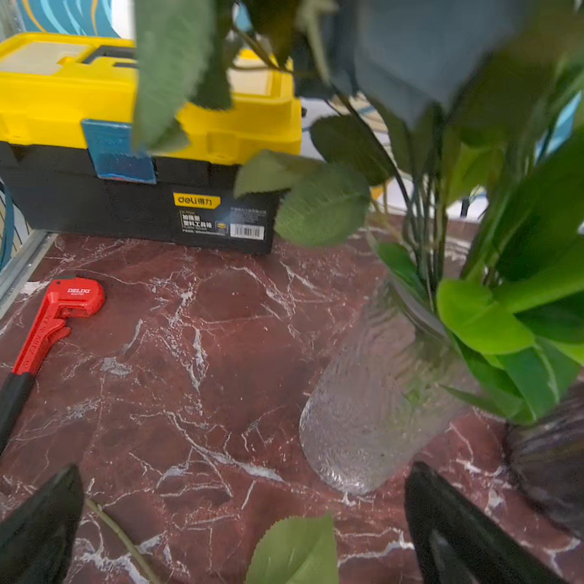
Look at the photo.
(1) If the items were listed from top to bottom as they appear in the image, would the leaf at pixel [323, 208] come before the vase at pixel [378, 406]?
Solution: yes
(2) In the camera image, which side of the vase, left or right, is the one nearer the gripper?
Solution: left
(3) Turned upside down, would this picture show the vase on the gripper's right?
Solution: no
